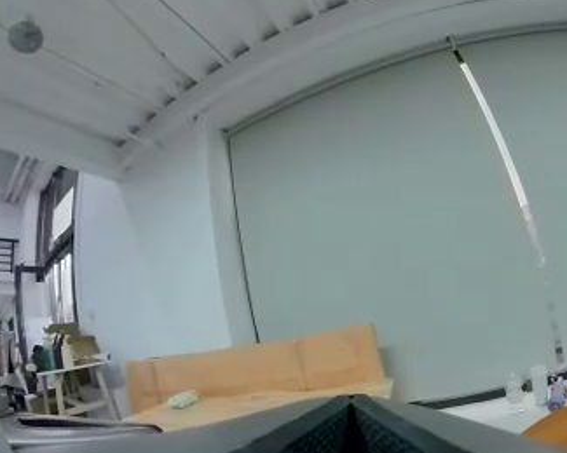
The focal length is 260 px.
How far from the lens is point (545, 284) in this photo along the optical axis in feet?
2.896

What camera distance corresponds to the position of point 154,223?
2.083 m

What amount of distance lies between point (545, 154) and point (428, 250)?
2.904 ft

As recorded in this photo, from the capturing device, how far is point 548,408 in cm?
61.2

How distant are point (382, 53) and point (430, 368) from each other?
2000 mm

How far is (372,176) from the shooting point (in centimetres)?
147.3

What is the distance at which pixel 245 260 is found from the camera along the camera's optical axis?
5.997 feet

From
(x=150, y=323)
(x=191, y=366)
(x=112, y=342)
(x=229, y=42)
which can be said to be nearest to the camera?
(x=191, y=366)

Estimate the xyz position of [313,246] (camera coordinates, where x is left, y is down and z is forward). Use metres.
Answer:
(-0.175, 0.119, 1.583)

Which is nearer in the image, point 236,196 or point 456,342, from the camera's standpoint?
point 456,342

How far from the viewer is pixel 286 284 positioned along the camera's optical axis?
1629 mm

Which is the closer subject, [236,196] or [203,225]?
[203,225]

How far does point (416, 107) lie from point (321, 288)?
1.244 m

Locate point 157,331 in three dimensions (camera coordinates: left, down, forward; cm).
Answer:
(97.8, 75.6, 188.6)

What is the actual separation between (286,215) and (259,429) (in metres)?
1.653

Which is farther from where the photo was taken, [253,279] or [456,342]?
[253,279]

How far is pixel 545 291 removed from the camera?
0.876 m

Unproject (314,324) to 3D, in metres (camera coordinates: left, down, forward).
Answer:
(-0.172, 0.584, 1.487)

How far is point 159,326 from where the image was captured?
1881mm

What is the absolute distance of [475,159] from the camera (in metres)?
1.192

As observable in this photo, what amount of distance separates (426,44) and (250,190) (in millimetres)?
1567

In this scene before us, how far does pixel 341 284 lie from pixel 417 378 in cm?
68.8

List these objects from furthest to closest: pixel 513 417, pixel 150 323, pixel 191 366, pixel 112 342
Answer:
pixel 112 342
pixel 150 323
pixel 191 366
pixel 513 417
